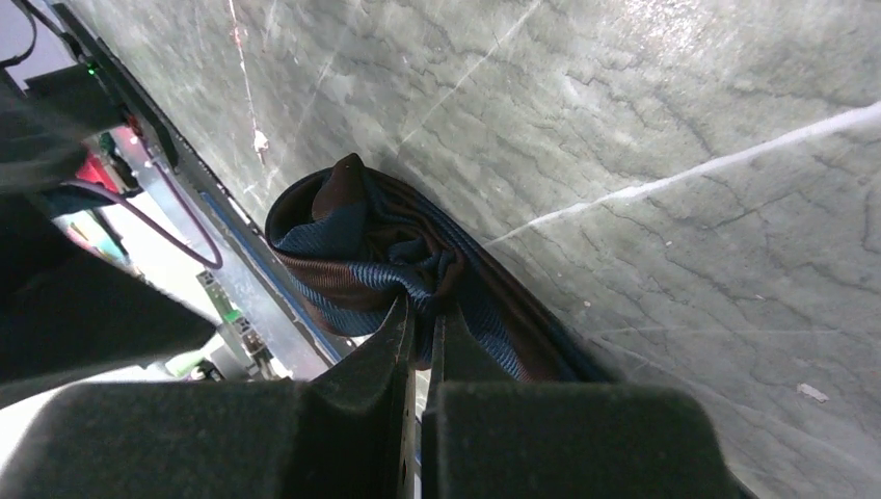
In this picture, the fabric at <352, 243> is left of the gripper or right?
left

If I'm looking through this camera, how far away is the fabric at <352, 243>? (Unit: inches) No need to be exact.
about 6in

